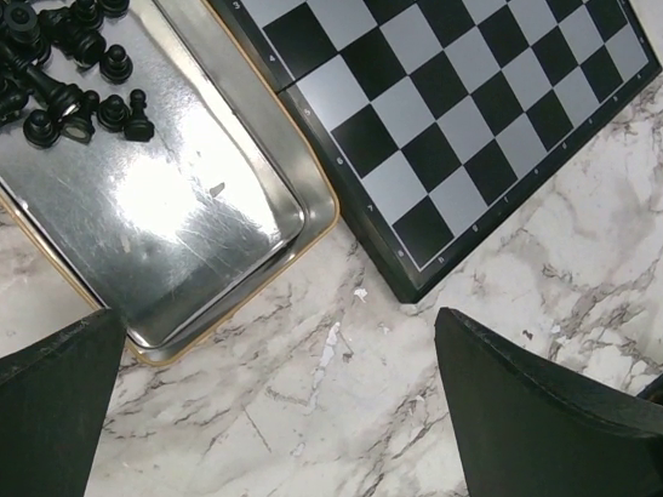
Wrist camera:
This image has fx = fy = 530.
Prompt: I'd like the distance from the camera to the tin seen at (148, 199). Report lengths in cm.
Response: Around 26.2 cm

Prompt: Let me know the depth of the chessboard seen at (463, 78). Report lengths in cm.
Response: Around 32.8 cm

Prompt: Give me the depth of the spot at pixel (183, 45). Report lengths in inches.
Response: Around 10.6 in

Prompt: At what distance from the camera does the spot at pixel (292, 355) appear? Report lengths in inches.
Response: Around 11.6 in

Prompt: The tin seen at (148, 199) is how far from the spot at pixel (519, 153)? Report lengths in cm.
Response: Around 23.2 cm

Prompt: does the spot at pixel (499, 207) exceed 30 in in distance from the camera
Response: No

